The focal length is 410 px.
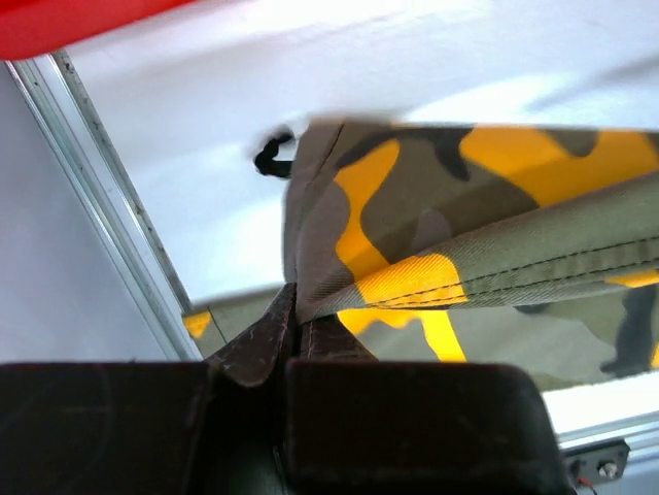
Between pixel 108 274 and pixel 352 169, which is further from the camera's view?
pixel 108 274

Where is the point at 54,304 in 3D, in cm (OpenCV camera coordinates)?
(-14.5, 2.9, 21.7)

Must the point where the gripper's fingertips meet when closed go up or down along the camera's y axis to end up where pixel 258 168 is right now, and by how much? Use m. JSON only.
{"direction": "up", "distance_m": 0.065}

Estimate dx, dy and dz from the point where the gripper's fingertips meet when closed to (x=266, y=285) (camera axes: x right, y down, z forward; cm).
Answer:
(-3.3, 0.7, 13.1)

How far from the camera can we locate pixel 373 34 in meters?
0.207

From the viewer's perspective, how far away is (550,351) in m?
0.336

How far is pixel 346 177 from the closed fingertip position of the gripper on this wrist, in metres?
0.063

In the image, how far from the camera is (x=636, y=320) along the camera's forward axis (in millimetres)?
327

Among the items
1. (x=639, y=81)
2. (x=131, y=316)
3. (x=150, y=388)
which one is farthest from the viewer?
(x=131, y=316)

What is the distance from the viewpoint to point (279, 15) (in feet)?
0.653

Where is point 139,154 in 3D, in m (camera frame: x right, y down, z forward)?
(-0.103, -0.055, 0.227)

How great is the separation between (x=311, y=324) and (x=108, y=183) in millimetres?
191

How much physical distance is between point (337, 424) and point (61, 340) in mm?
237

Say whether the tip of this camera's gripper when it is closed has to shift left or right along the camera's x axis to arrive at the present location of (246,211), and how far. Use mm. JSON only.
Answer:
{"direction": "left", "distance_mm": 41}

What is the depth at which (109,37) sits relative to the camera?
197 millimetres

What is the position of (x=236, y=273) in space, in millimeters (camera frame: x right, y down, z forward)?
(-58, 15, 274)

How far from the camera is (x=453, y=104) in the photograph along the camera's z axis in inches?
9.01

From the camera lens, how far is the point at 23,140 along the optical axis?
210 mm

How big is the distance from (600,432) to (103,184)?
509 millimetres

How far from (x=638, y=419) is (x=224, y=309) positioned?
43.0 centimetres

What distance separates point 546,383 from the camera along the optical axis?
357mm

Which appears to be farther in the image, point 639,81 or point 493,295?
point 639,81

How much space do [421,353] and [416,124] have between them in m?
0.176

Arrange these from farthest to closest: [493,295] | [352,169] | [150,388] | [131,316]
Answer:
[131,316], [352,169], [493,295], [150,388]

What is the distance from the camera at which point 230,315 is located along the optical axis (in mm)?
288

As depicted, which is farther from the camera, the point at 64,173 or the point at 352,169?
the point at 64,173

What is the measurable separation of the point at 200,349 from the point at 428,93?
0.235 m
